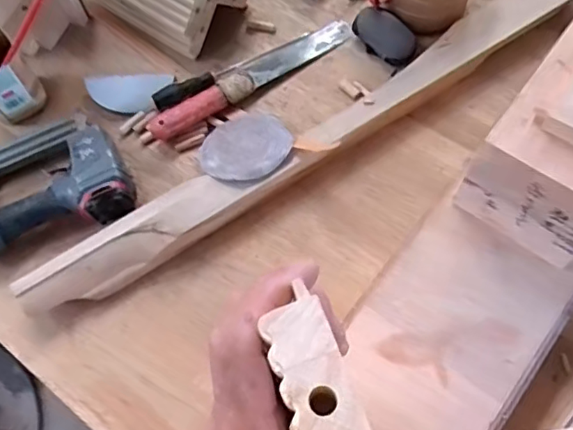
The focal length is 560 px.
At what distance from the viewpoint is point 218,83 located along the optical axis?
704 mm

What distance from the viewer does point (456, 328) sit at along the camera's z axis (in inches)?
20.57

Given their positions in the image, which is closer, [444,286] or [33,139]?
[444,286]

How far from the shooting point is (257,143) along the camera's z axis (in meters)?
0.66

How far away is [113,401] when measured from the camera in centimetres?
57.5

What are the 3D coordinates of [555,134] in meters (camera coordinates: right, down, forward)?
(0.219, -0.065, 0.459)

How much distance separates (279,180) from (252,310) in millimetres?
436

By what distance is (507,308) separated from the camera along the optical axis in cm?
52.8

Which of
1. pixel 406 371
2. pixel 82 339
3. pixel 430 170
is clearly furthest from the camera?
pixel 430 170

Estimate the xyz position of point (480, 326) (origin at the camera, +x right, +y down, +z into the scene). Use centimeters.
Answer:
(18.0, 10.4, 52.3)

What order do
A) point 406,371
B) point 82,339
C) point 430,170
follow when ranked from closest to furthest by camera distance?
point 406,371 < point 82,339 < point 430,170

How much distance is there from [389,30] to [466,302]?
1.220 feet

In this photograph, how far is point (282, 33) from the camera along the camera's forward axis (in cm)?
76.3

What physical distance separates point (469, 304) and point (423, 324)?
1.90 inches

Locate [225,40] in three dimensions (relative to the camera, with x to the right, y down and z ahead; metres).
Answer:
(-0.085, -0.241, 0.768)

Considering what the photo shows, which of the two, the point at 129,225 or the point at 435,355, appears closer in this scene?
the point at 435,355

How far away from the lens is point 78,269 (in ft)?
1.96

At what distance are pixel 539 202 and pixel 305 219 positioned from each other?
0.25 meters

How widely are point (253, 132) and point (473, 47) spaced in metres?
0.28

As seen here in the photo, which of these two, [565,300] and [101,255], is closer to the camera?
[565,300]

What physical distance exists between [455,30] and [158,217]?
0.42 m

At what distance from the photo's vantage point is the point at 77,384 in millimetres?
581

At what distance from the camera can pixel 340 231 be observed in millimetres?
644
